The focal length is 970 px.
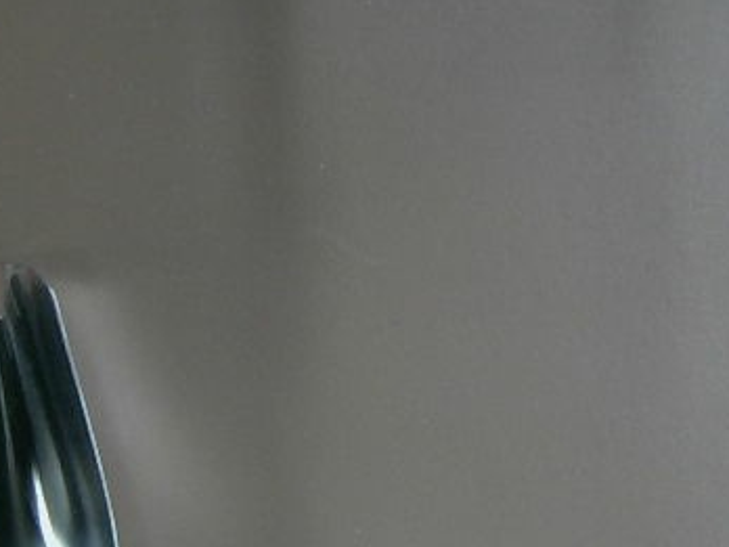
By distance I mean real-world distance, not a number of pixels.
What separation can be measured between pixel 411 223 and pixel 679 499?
0.393ft

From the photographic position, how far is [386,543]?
0.972ft

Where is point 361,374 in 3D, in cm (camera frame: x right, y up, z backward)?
(-0.1, -3.1, -30.0)

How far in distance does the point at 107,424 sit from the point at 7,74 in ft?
0.366

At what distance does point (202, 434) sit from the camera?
30.3 centimetres

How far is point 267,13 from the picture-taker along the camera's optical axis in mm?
309

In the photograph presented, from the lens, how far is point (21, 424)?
0.941ft

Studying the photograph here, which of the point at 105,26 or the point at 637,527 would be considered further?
the point at 105,26

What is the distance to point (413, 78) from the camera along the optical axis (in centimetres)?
30.4

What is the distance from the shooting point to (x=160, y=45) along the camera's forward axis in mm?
311

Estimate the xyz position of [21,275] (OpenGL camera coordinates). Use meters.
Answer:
(-0.101, -0.001, -0.301)

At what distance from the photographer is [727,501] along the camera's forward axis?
28.8cm

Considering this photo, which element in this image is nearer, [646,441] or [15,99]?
[646,441]

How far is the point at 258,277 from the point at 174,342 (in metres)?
0.032

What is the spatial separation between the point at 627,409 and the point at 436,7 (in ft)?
0.453

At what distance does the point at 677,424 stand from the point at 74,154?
0.204m

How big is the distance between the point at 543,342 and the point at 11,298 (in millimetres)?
159

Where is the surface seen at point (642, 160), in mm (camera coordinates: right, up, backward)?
(86, 35, -296)

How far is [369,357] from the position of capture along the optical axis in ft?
0.984

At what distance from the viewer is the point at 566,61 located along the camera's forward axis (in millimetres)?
300
